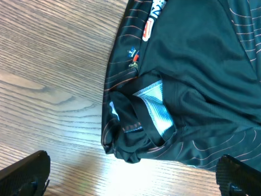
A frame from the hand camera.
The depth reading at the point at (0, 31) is 0.221 meters.
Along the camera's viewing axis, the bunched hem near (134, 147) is 0.244 meters out.
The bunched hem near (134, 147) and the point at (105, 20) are 0.168 meters apart.
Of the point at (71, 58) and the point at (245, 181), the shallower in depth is the point at (245, 181).
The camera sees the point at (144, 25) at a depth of 0.211 meters.
